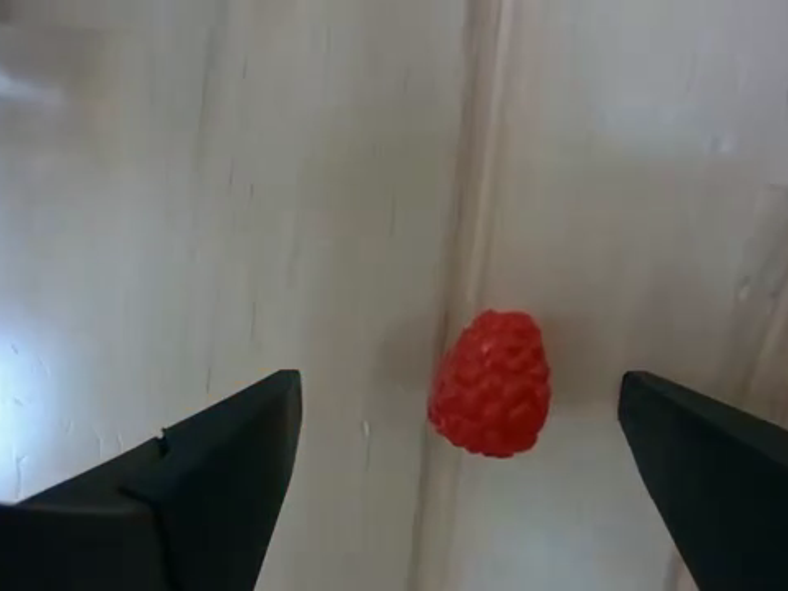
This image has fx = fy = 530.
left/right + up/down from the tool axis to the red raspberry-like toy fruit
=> 0.4 cm right, 0.8 cm up.
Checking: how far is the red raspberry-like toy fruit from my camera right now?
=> Approx. 9.7 cm.
